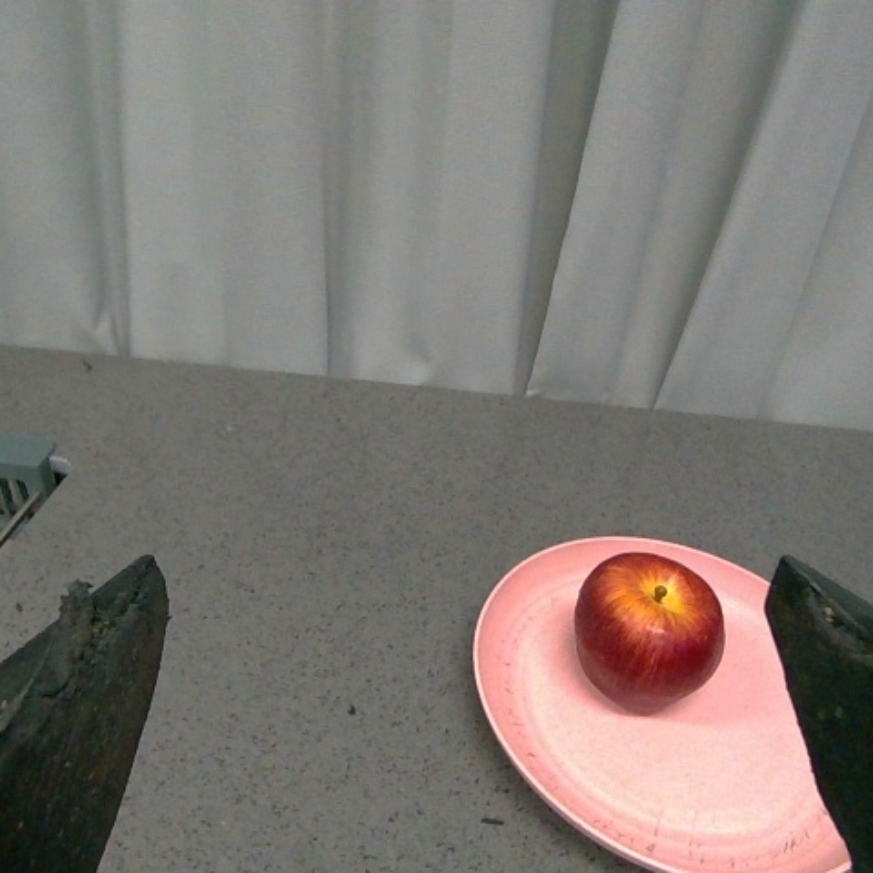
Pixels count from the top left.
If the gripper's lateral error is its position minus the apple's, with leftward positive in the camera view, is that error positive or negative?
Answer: positive
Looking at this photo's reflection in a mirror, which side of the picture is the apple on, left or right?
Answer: left
